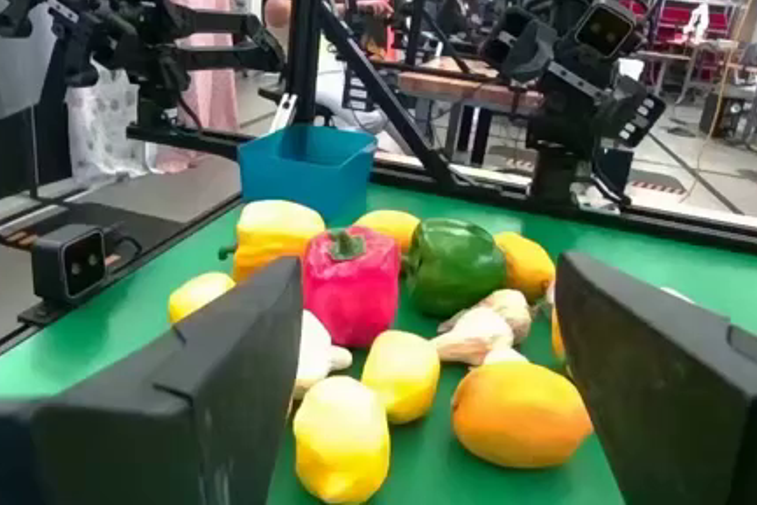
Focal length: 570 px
If the red pepper at column 353, row 256 rolls and bumps the garlic bulb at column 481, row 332, does the garlic bulb get pushed right or left as the camera sees it?
right
In image pixel coordinates, with x growing rightward, does the garlic bulb have a smaller x value than the yellow pepper at column 279, row 223?
no
